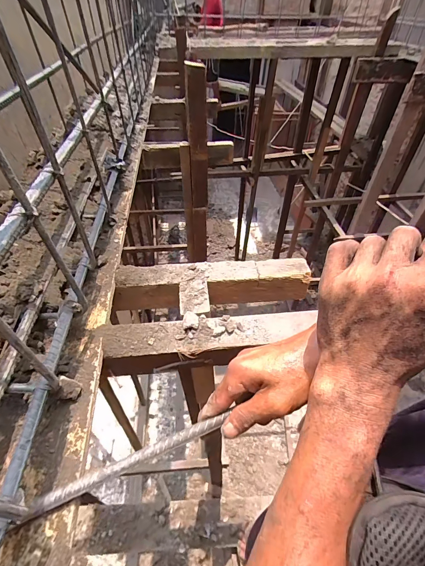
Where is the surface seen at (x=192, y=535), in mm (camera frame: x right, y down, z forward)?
(-74, 943, 1072)

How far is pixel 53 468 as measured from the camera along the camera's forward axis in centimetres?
29.2

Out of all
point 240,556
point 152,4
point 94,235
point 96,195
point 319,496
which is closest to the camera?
point 319,496

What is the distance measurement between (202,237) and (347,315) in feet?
2.800

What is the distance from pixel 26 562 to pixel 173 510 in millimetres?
1100

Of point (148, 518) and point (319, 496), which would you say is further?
point (148, 518)

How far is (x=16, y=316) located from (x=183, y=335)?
219mm

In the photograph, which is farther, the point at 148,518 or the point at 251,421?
the point at 148,518

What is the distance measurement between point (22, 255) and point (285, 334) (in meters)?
0.415

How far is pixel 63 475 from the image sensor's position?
0.288 metres

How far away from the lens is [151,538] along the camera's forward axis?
1064mm

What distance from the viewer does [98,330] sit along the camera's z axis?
0.396m

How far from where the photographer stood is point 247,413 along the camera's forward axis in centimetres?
28.0

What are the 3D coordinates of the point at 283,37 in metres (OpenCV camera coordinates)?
(0.487, -1.696, 1.978)

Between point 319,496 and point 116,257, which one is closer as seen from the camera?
point 319,496

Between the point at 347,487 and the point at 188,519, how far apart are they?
1210mm

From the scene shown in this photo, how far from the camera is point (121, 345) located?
1.292ft

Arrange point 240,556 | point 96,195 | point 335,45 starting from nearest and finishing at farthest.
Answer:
point 96,195, point 240,556, point 335,45

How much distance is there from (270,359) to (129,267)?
0.303 meters

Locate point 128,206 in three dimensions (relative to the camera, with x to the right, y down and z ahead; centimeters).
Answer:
(-18.0, -16.5, 61.3)

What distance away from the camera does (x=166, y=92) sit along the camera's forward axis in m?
1.575

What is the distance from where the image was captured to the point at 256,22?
5.791ft

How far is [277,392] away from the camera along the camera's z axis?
0.878 feet
